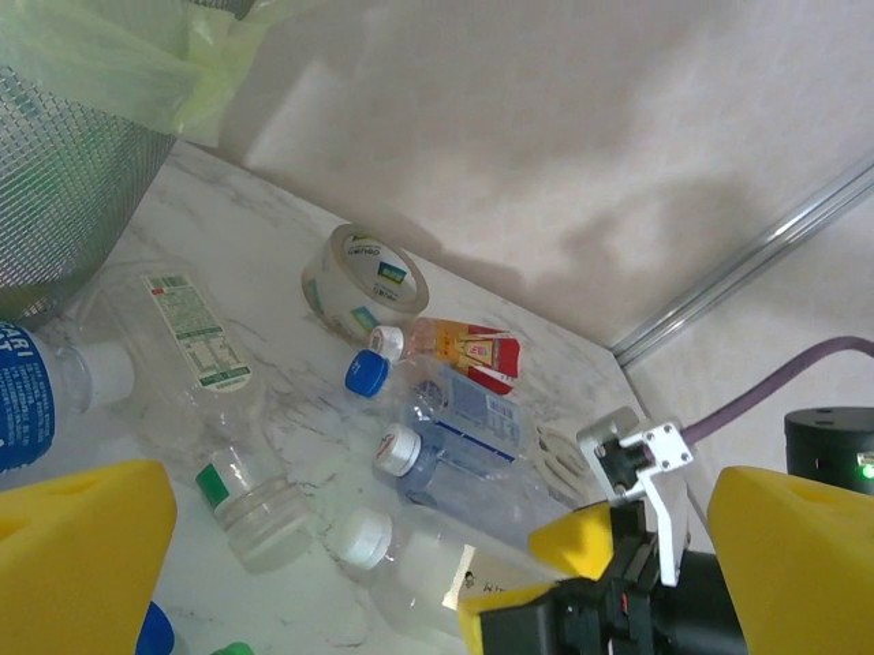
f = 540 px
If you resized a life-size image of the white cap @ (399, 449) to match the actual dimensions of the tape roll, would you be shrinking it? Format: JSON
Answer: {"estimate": "no"}
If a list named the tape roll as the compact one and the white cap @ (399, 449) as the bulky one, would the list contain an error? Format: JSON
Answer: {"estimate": "yes"}
